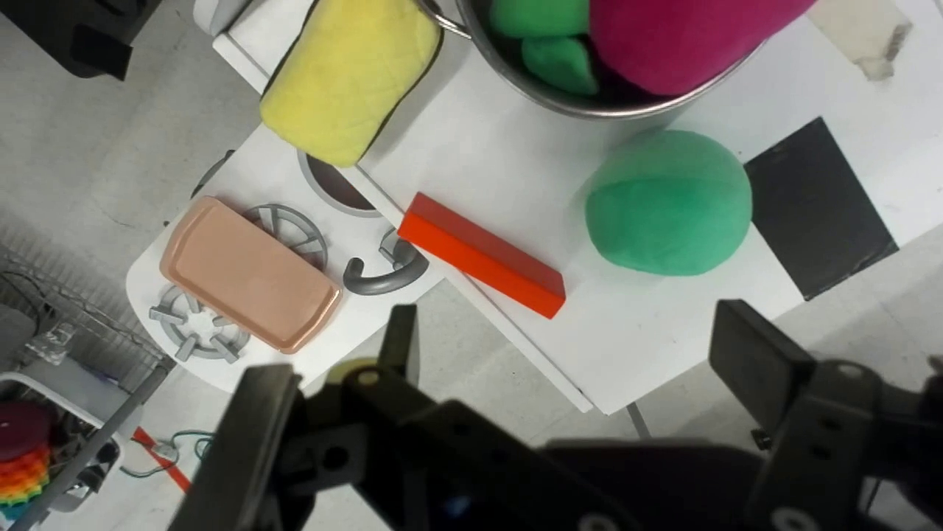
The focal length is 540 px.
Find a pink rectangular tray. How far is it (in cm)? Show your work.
Pixel: (254, 273)
Edges: (175, 227), (321, 327)
Size in the image = sqrt((321 - 175)^2 + (327 - 227)^2) = 177 px
Real size ≈ 22.7 cm
Depth = focal length * real size / size in the image = 540 * 22.7 / 177 = 69.3 cm
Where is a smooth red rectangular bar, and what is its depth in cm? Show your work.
Pixel: (482, 254)
Edges: (406, 212), (564, 302)
Size in the image = sqrt((564 - 406)^2 + (302 - 212)^2) = 182 px
Real size ≈ 8.9 cm
Depth = focal length * real size / size in the image = 540 * 8.9 / 182 = 26.4 cm
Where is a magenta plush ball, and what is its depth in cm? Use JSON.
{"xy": [684, 45], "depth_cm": 17.4}
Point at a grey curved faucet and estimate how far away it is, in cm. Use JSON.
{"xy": [391, 284], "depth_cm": 55.8}
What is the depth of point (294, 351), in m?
0.771
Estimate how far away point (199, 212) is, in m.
0.689
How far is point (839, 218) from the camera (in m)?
0.263
